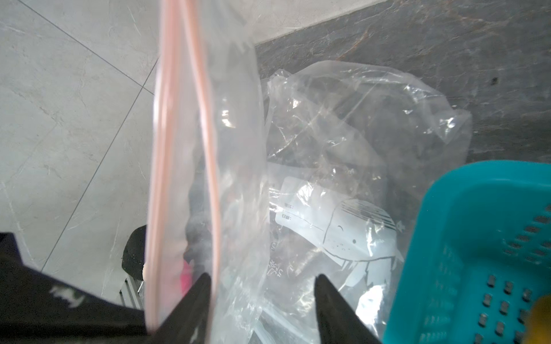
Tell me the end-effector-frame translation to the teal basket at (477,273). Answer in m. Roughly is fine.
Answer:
right: 0.18 metres, down: 0.05 metres, forward: 0.05 metres
